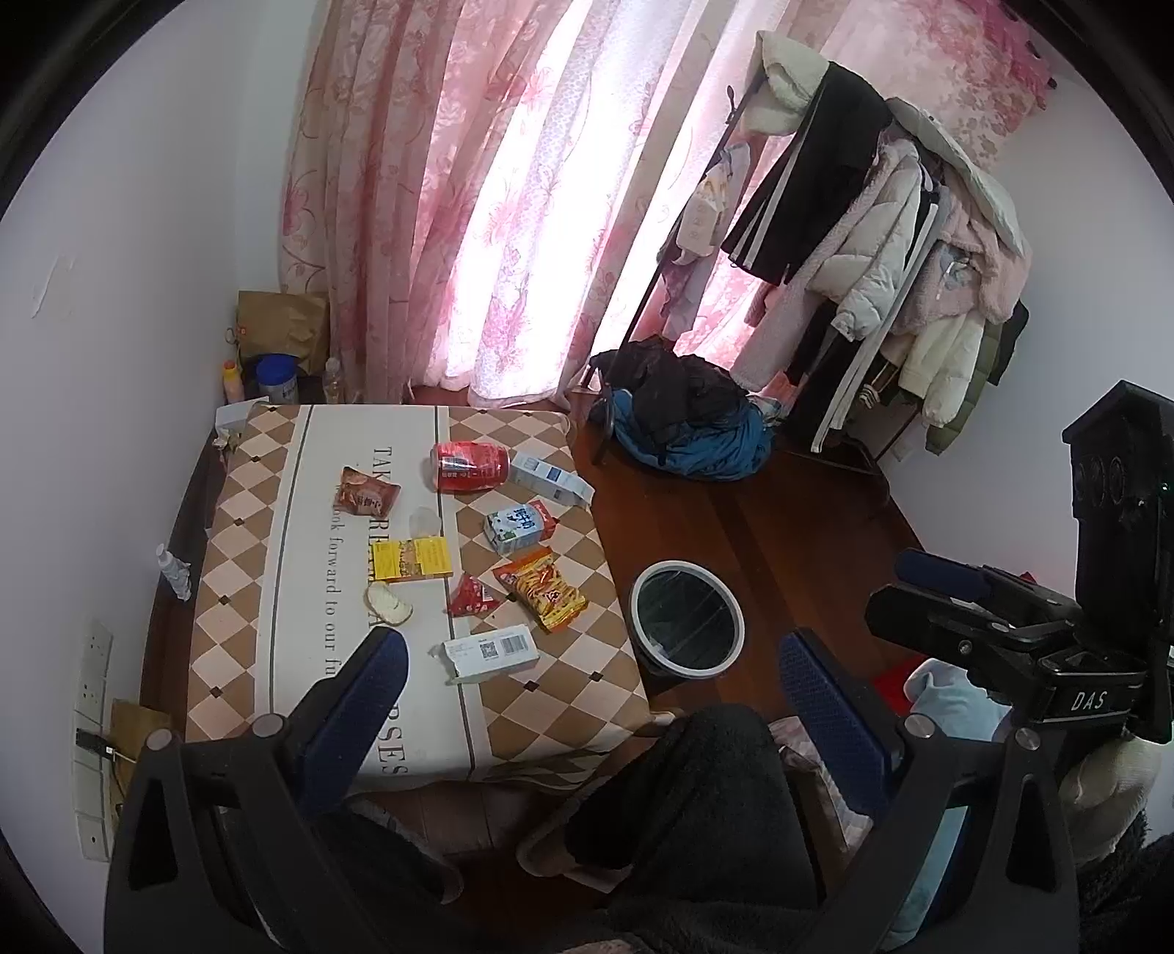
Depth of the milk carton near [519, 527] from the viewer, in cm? I'd say 58.9 cm.
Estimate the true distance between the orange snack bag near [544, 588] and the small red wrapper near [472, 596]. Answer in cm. 9.2 cm
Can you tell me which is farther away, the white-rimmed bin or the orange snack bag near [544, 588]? The white-rimmed bin, by depth.
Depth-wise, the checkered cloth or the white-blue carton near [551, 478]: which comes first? The checkered cloth is nearer the lens.
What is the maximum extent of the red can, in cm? I'd guess 11.2 cm.
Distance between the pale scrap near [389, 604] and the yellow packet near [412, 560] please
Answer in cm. Roughly 6.6 cm.
